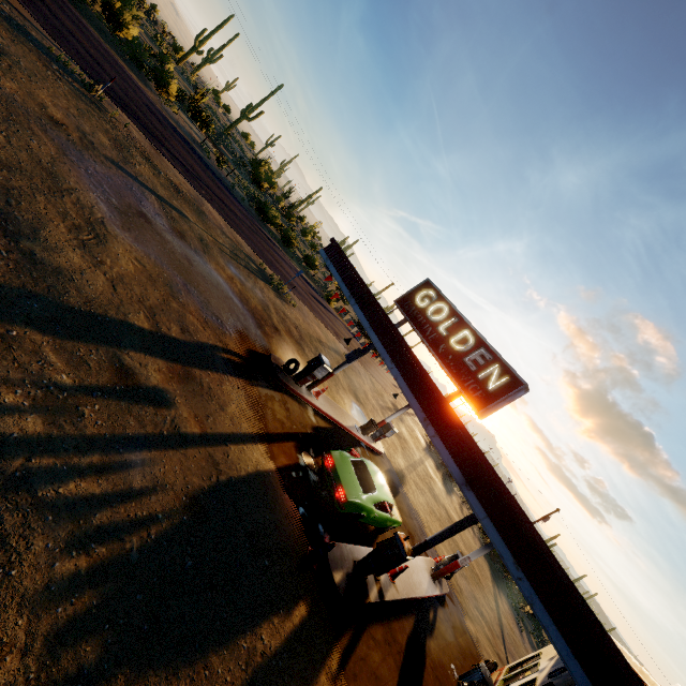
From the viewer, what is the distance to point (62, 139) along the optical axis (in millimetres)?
9641

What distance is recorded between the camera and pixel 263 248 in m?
24.4

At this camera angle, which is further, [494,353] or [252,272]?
[252,272]

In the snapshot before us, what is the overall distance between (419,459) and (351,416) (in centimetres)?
1519

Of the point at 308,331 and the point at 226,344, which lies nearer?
the point at 226,344

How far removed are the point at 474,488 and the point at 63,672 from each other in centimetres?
643

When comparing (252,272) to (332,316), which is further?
(332,316)

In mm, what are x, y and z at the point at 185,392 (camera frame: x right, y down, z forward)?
(-3598, 1142, 7859)

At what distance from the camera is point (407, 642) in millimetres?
10070

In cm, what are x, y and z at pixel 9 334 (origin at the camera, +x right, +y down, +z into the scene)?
(-494, -12, 507)

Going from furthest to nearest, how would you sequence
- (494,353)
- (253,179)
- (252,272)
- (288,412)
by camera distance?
(253,179), (252,272), (288,412), (494,353)

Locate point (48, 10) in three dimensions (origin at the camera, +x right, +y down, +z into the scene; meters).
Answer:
(-12.39, -14.02, 14.45)

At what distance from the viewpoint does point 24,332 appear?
529cm

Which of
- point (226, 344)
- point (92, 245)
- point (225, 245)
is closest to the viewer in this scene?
point (92, 245)

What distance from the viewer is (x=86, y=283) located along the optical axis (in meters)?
7.05

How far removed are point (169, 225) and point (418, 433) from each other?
3555cm

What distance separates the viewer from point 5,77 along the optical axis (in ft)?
29.4

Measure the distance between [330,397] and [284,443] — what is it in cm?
788

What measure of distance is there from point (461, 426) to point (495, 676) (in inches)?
462

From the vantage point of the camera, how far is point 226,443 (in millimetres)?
8016

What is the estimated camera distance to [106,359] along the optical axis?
21.0ft

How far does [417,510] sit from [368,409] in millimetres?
7140

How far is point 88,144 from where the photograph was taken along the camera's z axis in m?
10.8
